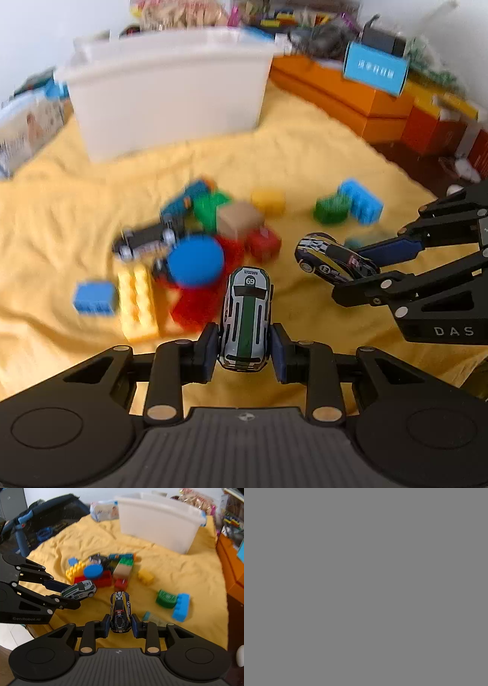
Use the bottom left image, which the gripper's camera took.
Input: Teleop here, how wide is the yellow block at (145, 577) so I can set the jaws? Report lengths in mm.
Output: Around 40 millimeters.
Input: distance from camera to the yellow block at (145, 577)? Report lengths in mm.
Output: Around 226 millimeters.
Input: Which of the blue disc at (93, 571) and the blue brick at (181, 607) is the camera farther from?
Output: The blue disc.
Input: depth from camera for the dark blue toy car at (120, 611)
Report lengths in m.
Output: Around 0.136 meters.
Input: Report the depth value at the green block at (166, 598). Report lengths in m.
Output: Around 0.189 meters.
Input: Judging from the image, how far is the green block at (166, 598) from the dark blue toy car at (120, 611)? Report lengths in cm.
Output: Around 9.7 centimeters.
